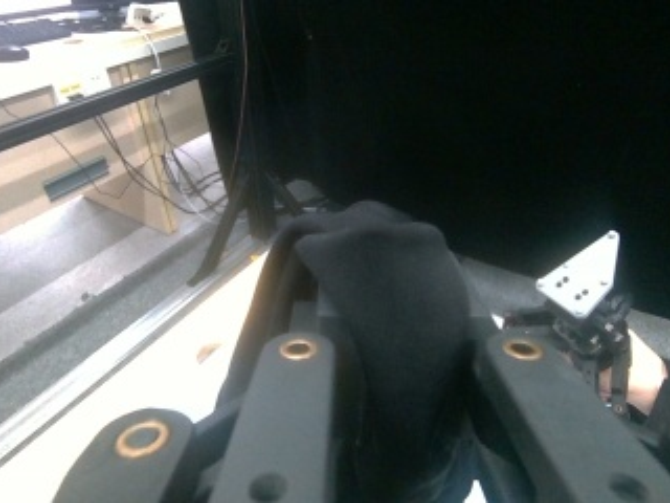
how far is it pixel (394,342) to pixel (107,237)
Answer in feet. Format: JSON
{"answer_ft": 6.5}
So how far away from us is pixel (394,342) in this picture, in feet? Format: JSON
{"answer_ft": 0.3}
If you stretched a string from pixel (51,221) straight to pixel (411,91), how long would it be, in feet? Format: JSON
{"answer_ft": 5.2}
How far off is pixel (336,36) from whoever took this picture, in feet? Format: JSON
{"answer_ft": 4.6}
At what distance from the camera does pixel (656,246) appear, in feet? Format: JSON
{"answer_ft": 4.0}
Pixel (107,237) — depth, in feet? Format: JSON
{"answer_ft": 6.0}
